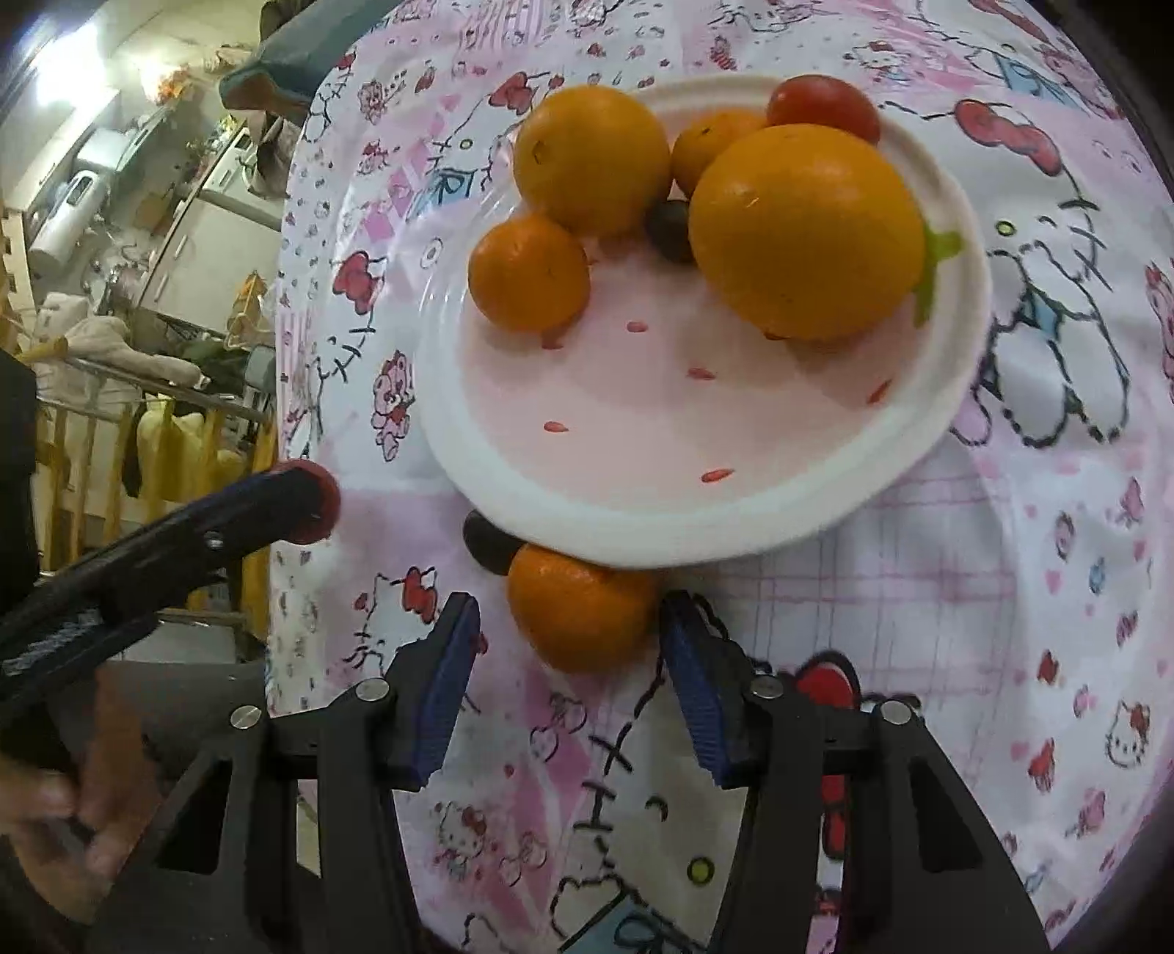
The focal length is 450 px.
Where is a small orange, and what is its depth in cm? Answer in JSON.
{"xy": [584, 610], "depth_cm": 10.5}
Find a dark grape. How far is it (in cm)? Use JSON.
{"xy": [489, 547], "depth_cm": 14.5}
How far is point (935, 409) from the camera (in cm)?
7.1
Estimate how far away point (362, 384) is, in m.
0.210
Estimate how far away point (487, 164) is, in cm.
19.8
